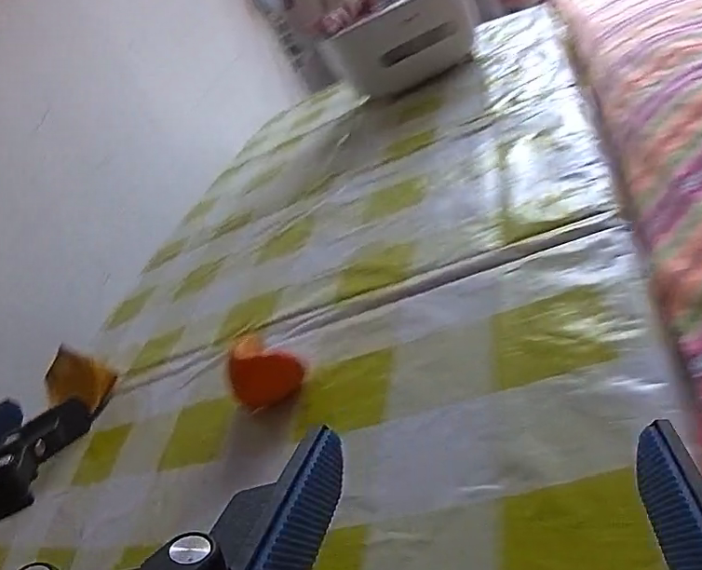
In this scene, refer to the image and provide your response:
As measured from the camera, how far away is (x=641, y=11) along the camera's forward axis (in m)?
0.61

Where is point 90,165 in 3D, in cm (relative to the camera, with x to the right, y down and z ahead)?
(-46.8, -20.5, 92.3)

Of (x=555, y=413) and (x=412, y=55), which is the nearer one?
(x=555, y=413)

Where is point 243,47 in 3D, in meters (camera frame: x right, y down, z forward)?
(-0.317, -0.634, 1.450)

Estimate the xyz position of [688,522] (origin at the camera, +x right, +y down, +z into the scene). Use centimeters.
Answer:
(5.1, 3.8, 7.3)

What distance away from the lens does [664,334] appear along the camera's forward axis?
0.732 feet

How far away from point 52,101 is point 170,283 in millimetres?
517

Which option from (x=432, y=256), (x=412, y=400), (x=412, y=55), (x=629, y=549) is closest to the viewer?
(x=629, y=549)

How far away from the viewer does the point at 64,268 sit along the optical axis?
83.1 centimetres

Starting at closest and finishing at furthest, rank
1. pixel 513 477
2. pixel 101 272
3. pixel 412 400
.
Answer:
1. pixel 513 477
2. pixel 412 400
3. pixel 101 272

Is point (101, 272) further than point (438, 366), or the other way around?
point (101, 272)

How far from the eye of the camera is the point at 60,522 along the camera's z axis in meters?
0.35

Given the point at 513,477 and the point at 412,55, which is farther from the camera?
the point at 412,55

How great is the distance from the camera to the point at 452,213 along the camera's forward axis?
0.40 meters

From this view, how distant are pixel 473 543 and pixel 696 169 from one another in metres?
0.28

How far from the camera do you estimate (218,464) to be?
0.31 metres

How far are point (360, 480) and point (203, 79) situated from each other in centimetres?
121.7

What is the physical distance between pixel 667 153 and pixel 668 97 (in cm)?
8.0

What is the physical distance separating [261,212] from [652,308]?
479 millimetres

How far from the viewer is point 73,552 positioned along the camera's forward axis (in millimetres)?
319

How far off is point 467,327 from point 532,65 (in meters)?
0.44

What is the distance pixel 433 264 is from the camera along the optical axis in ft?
1.18

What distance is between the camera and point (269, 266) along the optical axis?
49.9 cm
